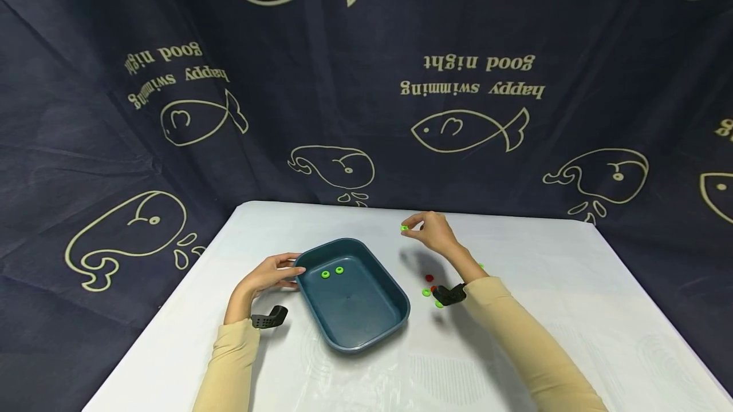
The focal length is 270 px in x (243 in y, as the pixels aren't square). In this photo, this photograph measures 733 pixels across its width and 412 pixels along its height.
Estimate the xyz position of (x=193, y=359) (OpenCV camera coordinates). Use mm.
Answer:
(-292, 288, 451)

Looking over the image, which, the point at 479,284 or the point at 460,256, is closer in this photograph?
the point at 479,284

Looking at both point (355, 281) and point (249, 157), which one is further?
point (249, 157)

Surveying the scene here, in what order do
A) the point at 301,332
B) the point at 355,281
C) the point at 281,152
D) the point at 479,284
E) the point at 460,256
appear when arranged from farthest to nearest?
the point at 281,152, the point at 355,281, the point at 301,332, the point at 460,256, the point at 479,284

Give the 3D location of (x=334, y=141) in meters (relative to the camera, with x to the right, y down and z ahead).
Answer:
(-0.069, -0.158, 0.586)

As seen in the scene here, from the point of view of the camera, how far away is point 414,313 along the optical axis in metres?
0.527

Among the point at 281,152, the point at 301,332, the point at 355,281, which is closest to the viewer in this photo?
the point at 301,332

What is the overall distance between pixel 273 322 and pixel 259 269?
0.344ft

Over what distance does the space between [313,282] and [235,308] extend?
0.180m

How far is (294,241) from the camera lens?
27.39 inches

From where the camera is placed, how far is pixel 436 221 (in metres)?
0.495

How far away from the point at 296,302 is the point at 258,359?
122 millimetres

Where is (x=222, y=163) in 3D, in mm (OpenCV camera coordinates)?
(-376, -123, 698)

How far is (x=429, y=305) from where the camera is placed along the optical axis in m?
0.538

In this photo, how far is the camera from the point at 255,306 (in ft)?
1.750

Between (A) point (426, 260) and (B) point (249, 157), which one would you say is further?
(B) point (249, 157)

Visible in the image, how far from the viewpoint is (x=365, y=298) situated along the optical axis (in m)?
0.553

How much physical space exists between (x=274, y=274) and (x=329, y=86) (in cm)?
39.9

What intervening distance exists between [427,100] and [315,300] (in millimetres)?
494

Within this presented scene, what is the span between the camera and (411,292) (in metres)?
0.562

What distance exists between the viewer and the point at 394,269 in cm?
61.4

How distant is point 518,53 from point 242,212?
29.83 inches

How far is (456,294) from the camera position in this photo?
434mm
